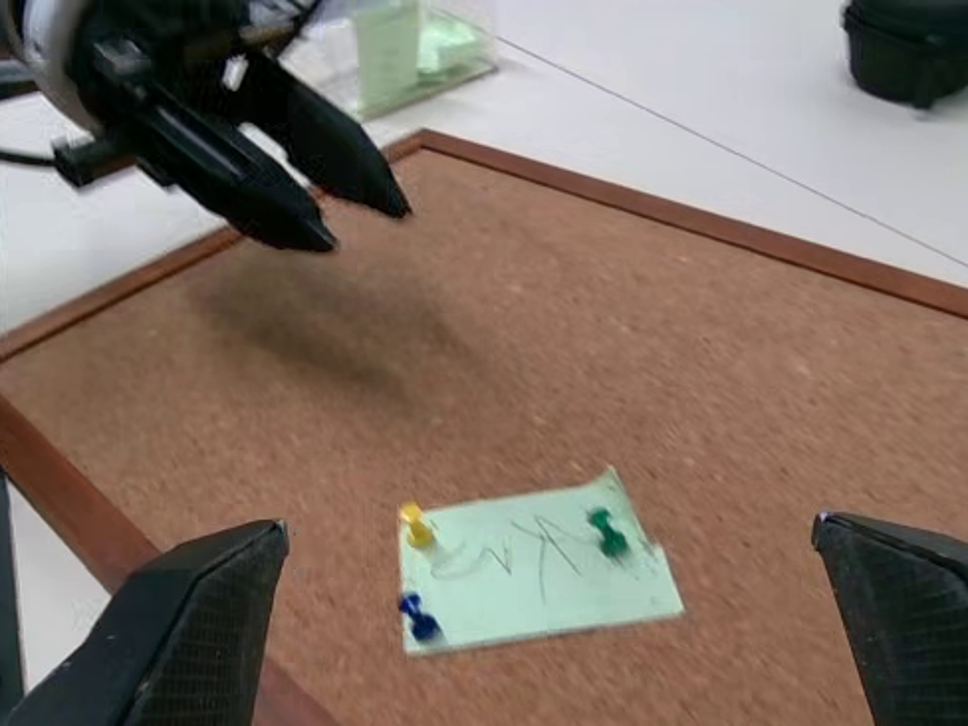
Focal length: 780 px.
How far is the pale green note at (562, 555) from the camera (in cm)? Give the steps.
Actual size: about 7.2 cm
Edge pixels: (403, 580), (650, 542)
Size in the image = sqrt((650 - 403)^2 + (580 - 542)^2) = 250 px
Distance = focal length * actual size / size in the image = 780 * 7.2 / 250 = 22.5 cm
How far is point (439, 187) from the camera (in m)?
0.406
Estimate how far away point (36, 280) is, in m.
0.396
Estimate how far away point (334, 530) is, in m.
0.242
